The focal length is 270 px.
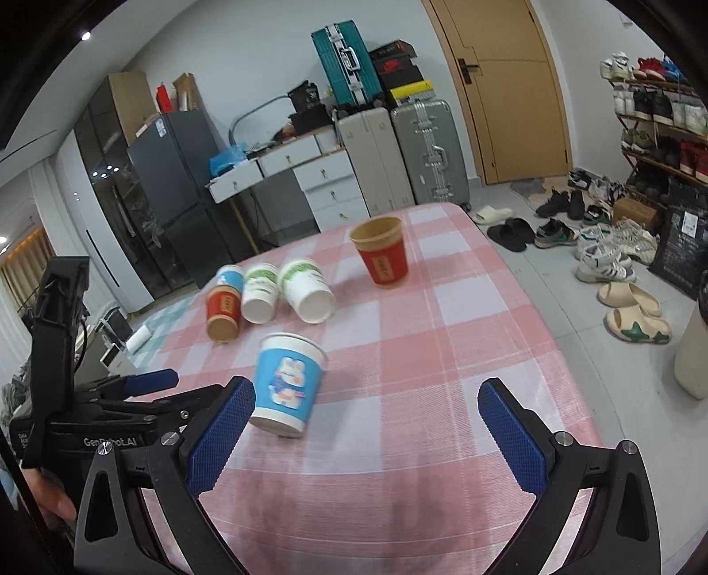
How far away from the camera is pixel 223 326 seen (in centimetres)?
39.0

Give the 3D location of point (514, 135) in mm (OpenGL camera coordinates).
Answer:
(1180, 1359, -1606)

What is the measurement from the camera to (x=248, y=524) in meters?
0.17

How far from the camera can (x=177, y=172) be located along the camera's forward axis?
55.57 inches

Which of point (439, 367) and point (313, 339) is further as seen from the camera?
point (313, 339)

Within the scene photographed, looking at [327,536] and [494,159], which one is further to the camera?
[494,159]

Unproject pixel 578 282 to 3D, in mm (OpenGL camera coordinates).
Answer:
(828, 93, -825)

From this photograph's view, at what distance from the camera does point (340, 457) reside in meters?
0.21

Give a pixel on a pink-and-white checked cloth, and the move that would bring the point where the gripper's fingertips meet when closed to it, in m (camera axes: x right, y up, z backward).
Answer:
(442, 354), offset (0.076, -0.012, -0.135)

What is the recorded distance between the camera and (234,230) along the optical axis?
6.221ft

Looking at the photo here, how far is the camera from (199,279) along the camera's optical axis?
6.501ft

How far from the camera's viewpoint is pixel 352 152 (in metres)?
1.41

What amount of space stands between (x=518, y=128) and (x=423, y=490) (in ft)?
7.84

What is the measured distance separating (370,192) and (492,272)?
4.588ft

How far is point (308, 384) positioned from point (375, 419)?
69mm

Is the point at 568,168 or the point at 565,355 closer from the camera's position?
the point at 565,355

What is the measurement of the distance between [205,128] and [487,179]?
2348 millimetres

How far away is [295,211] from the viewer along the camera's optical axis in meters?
2.13
